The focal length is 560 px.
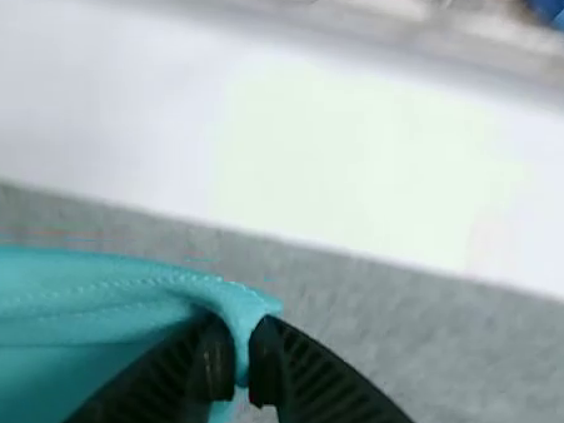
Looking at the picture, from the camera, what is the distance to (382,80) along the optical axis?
467mm

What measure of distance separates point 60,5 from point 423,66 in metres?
0.291

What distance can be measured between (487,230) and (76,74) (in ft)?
1.323

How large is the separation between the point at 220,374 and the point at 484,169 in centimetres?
44.3

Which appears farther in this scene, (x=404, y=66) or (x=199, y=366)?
(x=404, y=66)

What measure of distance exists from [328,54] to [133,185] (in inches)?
9.04

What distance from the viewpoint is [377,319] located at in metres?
0.504

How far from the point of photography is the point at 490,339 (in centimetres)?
51.3

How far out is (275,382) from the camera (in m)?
0.113

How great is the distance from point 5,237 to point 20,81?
134mm

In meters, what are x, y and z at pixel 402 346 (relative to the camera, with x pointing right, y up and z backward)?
(0.105, -0.118, -0.487)

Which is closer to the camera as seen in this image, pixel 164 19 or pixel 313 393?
pixel 313 393

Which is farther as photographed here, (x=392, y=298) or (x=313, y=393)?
(x=392, y=298)

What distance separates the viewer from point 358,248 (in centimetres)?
57.3

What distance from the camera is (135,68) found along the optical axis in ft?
1.587

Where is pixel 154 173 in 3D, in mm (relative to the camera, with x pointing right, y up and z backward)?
(-121, 36, -545)

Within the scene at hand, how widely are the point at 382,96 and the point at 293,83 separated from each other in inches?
3.00

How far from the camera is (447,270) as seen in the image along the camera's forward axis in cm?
57.1

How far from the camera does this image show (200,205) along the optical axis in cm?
56.3

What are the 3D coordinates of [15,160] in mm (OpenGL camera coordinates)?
(-251, 48, -550)

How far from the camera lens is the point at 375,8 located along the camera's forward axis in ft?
1.372
